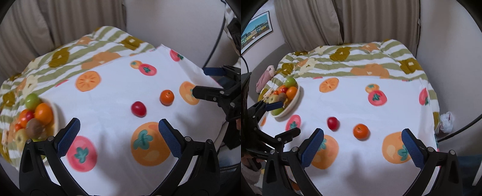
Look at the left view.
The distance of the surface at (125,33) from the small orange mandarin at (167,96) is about 890 mm.
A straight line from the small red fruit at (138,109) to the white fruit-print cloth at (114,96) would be 74 mm long.
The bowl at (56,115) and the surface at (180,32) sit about 927 mm from each other.
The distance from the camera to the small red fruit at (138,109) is 188 mm.
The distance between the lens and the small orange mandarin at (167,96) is 195 mm.
